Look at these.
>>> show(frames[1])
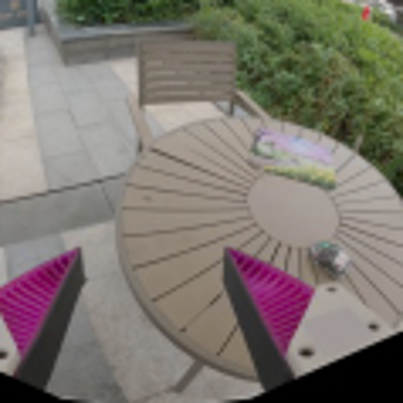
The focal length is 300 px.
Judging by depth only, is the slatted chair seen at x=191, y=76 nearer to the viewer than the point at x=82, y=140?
yep
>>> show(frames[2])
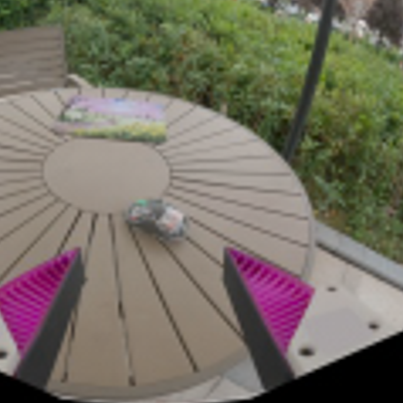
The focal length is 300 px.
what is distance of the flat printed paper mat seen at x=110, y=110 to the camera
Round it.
29 in
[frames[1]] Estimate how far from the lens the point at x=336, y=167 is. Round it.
35 in
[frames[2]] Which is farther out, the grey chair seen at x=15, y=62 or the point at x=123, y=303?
the grey chair seen at x=15, y=62
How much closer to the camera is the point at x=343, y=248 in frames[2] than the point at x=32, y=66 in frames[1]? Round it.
43 in
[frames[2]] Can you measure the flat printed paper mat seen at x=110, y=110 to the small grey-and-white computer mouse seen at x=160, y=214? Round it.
16 in
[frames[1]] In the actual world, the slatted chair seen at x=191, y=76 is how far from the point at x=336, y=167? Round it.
33 in
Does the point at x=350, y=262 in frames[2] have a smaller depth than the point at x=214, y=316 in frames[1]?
nope
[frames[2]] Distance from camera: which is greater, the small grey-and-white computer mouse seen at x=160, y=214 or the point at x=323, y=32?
the point at x=323, y=32
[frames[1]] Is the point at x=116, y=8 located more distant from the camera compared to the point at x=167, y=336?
yep
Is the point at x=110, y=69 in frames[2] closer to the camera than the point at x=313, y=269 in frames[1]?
nope
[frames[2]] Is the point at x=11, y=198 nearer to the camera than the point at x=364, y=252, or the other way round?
the point at x=11, y=198
